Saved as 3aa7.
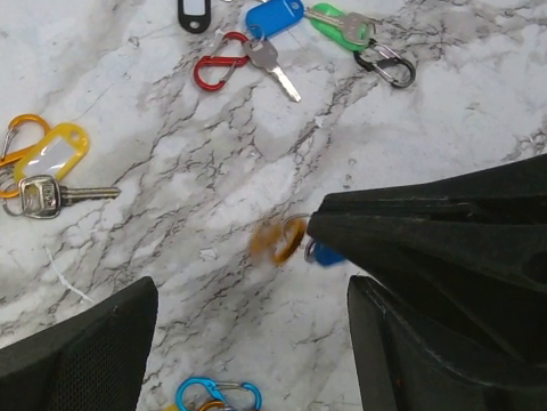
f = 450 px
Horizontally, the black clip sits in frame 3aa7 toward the right.
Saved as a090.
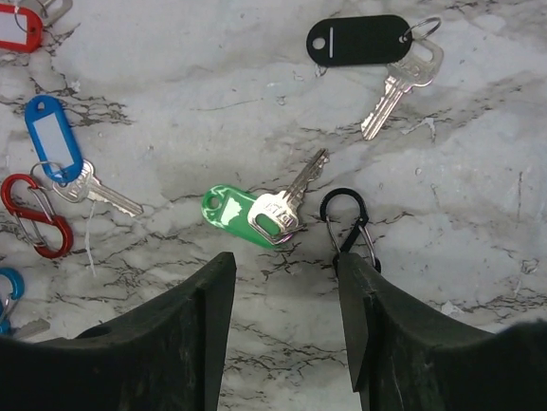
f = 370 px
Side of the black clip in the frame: right.
